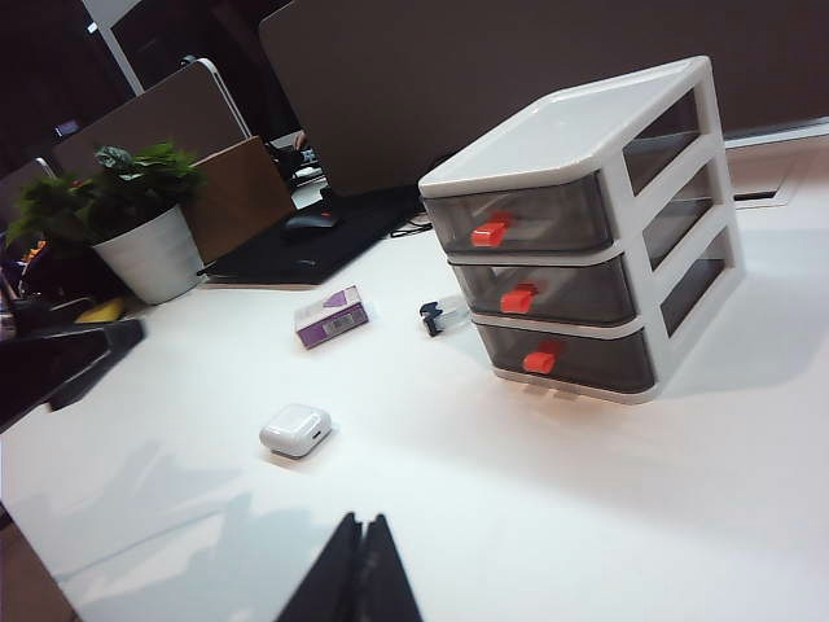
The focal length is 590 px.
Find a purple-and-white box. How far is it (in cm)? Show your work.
Location: (332, 316)
Opposite edges: (296, 332), (361, 303)
Size in pixels = sqrt((361 - 296)^2 + (332 - 303)^2) = 71 px
Actual size ≈ 7.5 cm
Distance = focal length * actual size / size in pixels = 590 * 7.5 / 71 = 62.3 cm
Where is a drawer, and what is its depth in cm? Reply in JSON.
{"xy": [577, 294], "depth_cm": 35.2}
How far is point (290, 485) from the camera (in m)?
0.436
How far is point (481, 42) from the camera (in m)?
0.759
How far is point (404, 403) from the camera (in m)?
0.471
